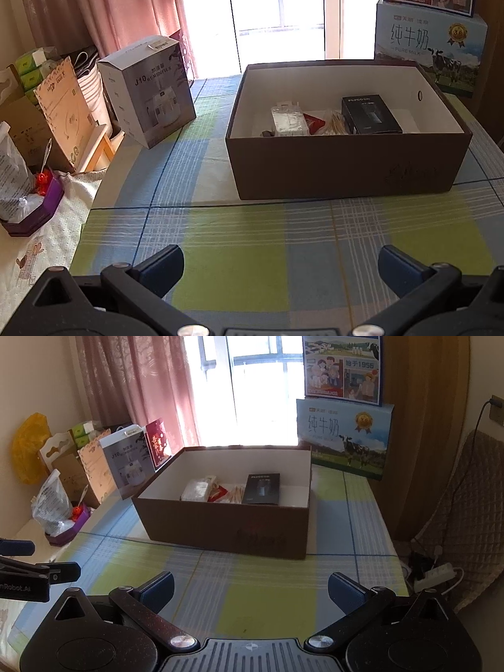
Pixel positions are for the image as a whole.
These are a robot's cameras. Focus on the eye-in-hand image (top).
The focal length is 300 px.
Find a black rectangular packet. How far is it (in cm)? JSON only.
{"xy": [371, 116], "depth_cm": 51.4}
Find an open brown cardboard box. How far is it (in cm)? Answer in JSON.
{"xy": [347, 168], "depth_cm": 40.2}
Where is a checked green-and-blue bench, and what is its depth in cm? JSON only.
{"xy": [247, 281], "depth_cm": 35.8}
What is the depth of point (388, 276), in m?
0.12
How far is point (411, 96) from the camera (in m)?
0.57
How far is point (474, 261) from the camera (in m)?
0.34
